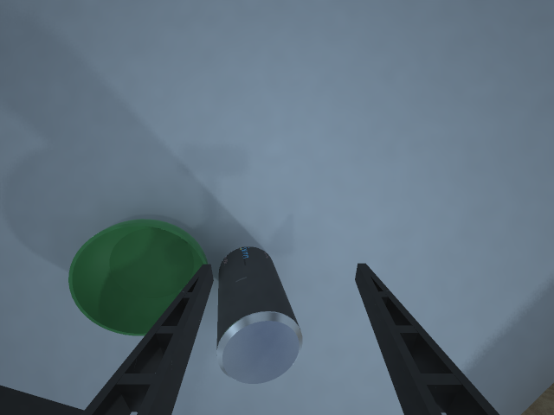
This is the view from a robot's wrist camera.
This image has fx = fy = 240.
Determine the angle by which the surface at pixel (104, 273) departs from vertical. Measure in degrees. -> 46
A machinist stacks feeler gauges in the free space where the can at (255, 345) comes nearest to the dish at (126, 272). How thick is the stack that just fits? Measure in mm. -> 10
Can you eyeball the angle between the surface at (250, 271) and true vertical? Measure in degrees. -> 0
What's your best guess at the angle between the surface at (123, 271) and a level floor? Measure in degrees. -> 0
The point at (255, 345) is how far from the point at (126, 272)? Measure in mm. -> 172
